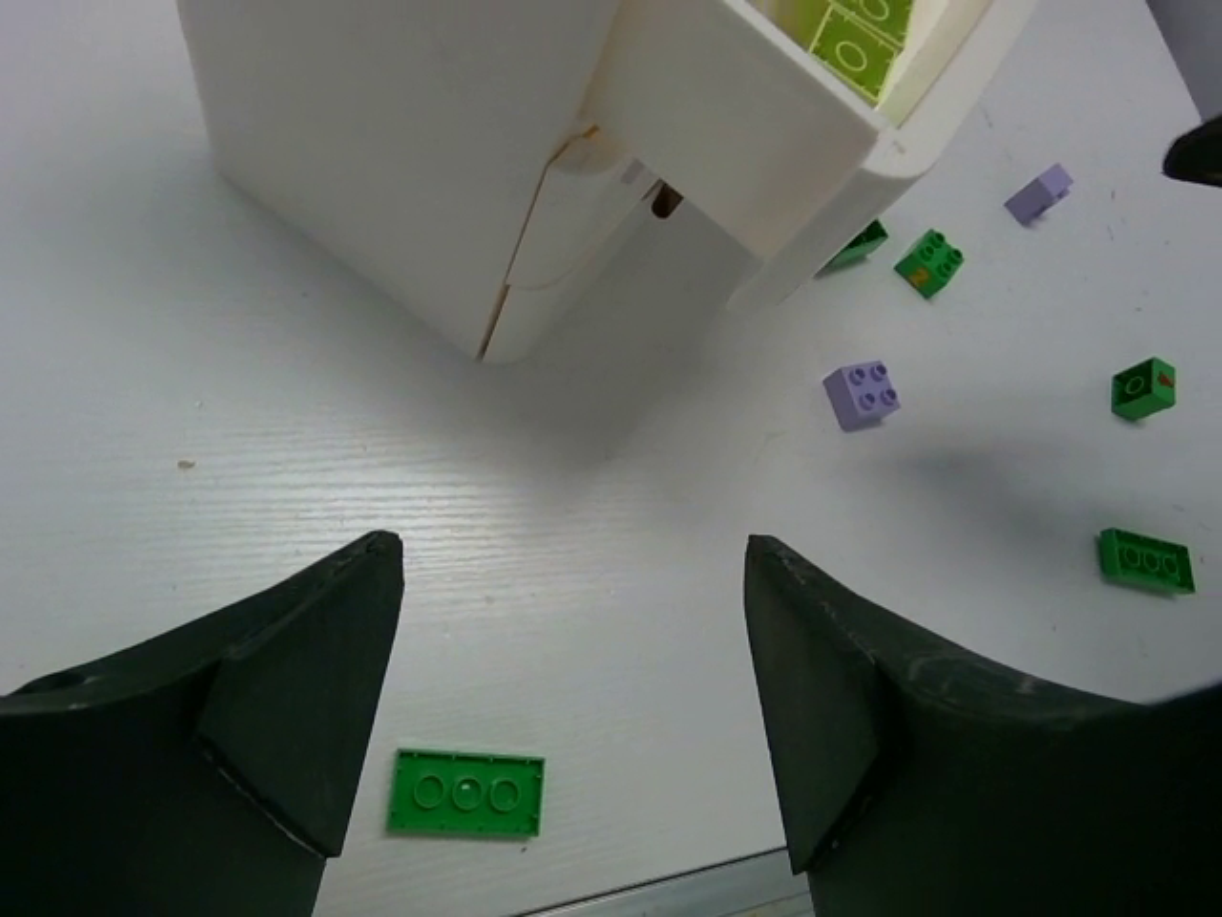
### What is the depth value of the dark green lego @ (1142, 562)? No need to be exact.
0.47 m

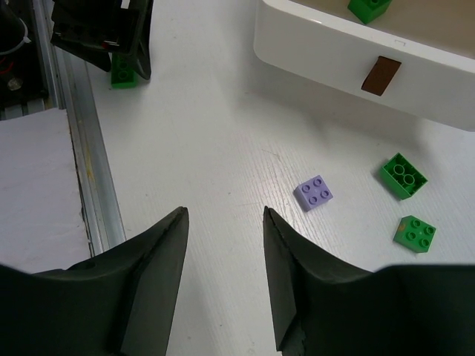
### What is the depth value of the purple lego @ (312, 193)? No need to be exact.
0.34 m

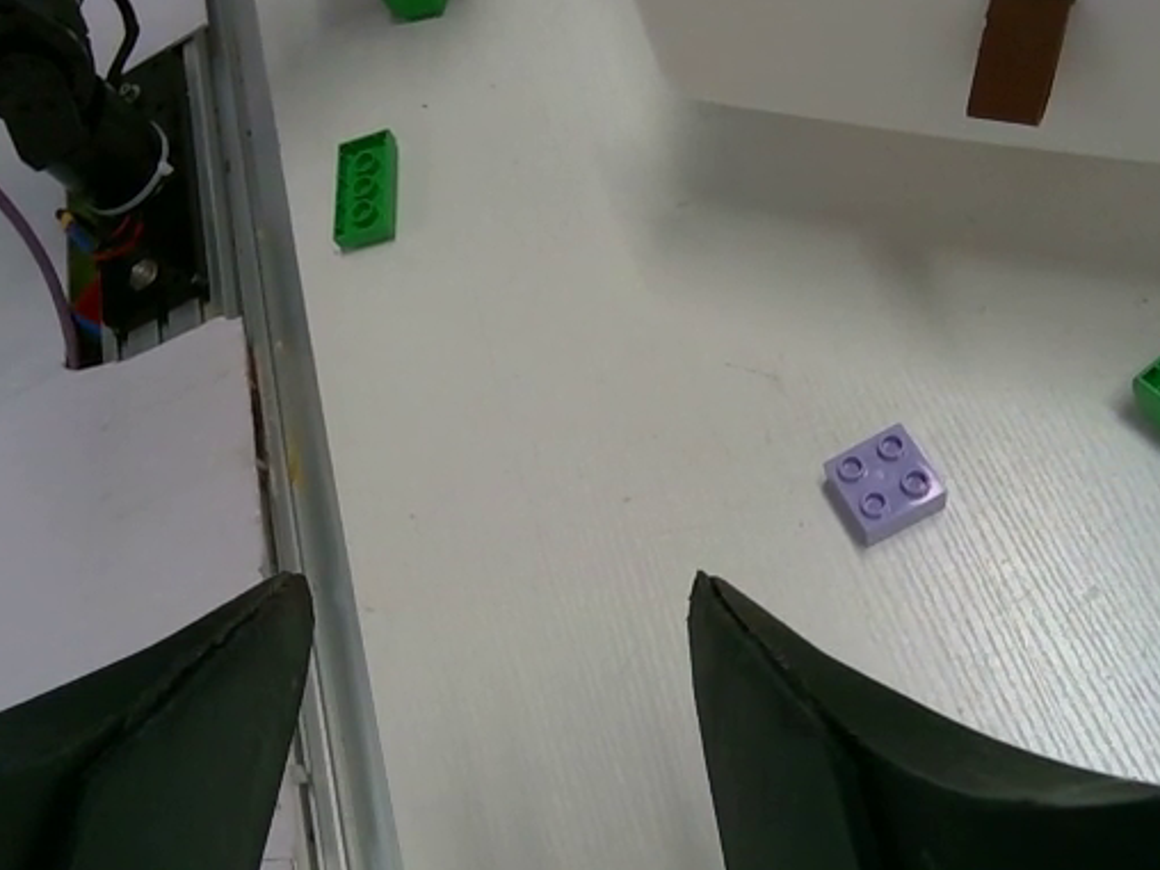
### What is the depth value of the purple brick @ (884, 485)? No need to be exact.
0.32 m

